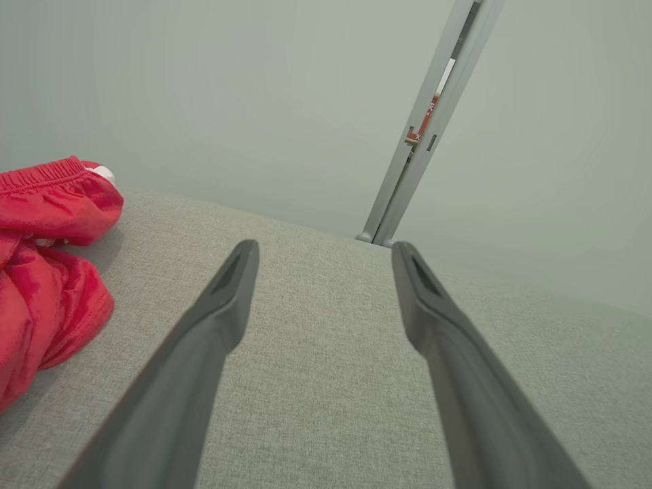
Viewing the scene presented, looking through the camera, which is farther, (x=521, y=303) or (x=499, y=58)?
(x=499, y=58)

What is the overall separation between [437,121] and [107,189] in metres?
0.608

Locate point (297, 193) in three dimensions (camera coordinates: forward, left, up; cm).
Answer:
(74.3, 6.5, 11.7)

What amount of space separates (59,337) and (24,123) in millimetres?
722

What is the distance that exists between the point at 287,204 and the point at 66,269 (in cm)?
53.9

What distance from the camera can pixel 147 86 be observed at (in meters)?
0.622

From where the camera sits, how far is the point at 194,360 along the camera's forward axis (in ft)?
0.218

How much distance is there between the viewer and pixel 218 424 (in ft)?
0.680

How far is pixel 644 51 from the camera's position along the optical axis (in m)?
0.603

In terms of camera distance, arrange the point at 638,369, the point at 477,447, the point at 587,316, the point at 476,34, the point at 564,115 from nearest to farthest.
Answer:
1. the point at 477,447
2. the point at 638,369
3. the point at 587,316
4. the point at 476,34
5. the point at 564,115

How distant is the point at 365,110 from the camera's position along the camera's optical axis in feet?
2.150

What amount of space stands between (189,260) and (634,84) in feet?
2.851

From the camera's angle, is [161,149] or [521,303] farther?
[161,149]

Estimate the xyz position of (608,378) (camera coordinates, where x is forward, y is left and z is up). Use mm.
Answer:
(372, -315, -150)

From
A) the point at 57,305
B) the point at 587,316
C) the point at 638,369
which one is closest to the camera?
the point at 57,305

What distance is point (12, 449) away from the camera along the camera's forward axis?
0.536 feet

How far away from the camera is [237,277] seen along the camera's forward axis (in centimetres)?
8.7

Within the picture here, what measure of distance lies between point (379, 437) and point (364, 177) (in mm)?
572

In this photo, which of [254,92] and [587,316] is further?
[254,92]

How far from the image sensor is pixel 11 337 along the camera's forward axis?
15.8 centimetres

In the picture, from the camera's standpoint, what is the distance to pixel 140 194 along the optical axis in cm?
41.5

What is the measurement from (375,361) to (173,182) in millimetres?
630

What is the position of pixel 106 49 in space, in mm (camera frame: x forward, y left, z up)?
(587, 415, 370)
